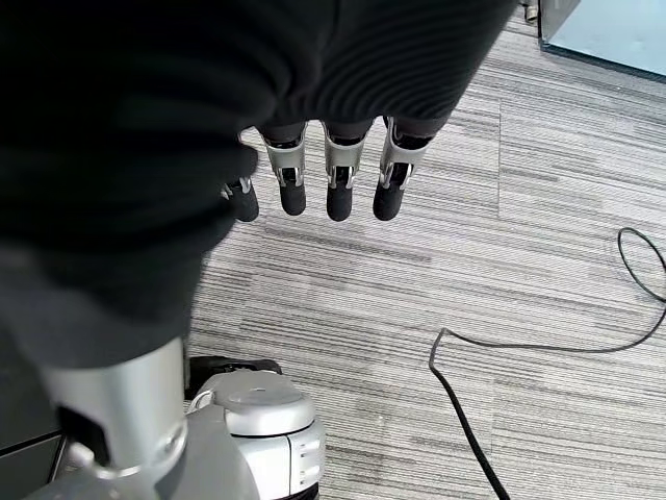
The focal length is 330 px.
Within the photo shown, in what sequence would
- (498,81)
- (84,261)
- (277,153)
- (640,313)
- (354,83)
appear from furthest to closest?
(498,81), (640,313), (277,153), (354,83), (84,261)

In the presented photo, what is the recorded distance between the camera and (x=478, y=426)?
1.777 ft

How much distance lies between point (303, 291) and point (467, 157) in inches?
17.13

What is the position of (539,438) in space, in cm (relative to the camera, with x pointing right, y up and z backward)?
(36.7, -28.4, -54.4)

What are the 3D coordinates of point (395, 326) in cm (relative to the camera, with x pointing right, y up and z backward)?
(13.7, -10.5, -57.2)

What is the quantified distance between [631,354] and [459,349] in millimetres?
322

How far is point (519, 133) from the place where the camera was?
0.699 m

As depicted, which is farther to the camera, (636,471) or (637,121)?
(637,121)

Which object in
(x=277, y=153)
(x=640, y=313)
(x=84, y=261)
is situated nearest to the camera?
(x=84, y=261)

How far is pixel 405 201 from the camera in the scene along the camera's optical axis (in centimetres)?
63.7

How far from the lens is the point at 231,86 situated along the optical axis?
2.15 inches

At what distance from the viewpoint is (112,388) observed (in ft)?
0.247

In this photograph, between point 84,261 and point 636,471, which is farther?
point 636,471

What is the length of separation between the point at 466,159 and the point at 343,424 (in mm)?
557

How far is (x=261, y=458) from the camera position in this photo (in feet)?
0.861

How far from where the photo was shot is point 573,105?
0.730 metres

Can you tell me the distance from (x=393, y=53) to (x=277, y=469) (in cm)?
29.3

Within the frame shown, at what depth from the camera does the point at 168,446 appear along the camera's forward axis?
0.366 feet

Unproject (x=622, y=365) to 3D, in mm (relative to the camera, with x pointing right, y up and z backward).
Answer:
(545, -177, -585)

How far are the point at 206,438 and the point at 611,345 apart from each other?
70.7cm

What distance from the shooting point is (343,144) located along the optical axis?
14.8 cm

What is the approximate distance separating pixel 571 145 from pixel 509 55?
0.253 metres

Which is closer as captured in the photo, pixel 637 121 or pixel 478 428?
pixel 478 428
